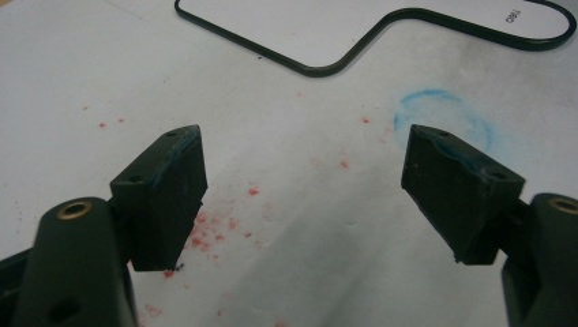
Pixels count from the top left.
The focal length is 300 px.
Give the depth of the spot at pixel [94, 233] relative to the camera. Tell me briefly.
About 0.066 m.

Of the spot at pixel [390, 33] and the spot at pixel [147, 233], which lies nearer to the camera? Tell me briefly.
Going with the spot at pixel [147, 233].

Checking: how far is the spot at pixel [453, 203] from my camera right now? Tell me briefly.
0.082 m from the camera.

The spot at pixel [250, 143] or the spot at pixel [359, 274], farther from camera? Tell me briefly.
The spot at pixel [250, 143] is further.

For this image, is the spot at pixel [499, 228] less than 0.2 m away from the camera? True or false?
True.

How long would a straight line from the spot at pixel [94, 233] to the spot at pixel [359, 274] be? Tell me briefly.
Around 0.092 m, point to point.

